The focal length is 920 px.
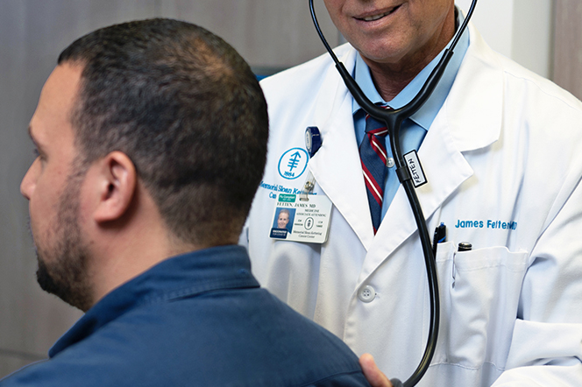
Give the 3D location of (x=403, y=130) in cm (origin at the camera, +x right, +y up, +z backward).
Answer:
(17, 9, -137)

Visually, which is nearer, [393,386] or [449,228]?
[393,386]

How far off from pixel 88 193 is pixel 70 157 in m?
0.04

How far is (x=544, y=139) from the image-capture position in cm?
129

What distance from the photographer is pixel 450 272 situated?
128cm

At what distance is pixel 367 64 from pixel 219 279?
25.0 inches

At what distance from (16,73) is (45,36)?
18 cm

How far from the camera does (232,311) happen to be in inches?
32.3

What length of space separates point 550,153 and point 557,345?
267mm

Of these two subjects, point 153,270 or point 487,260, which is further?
point 487,260

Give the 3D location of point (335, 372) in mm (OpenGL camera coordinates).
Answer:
(42, -168, -878)

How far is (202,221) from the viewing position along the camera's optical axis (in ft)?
2.91

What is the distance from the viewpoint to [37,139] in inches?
36.1

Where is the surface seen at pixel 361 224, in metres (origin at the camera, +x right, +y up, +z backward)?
(0.10, -0.04, -1.32)

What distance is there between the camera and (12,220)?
10.4ft

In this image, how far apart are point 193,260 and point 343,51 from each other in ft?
2.44

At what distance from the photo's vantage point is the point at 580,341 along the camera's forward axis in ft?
3.87

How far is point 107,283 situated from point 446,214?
57 cm

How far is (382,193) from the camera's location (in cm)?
136

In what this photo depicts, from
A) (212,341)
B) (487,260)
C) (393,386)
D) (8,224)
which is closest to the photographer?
(212,341)

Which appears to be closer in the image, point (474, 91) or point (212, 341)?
point (212, 341)

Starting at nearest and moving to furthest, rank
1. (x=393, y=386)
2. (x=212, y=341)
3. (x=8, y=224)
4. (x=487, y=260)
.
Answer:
1. (x=212, y=341)
2. (x=393, y=386)
3. (x=487, y=260)
4. (x=8, y=224)

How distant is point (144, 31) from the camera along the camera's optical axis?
2.90ft
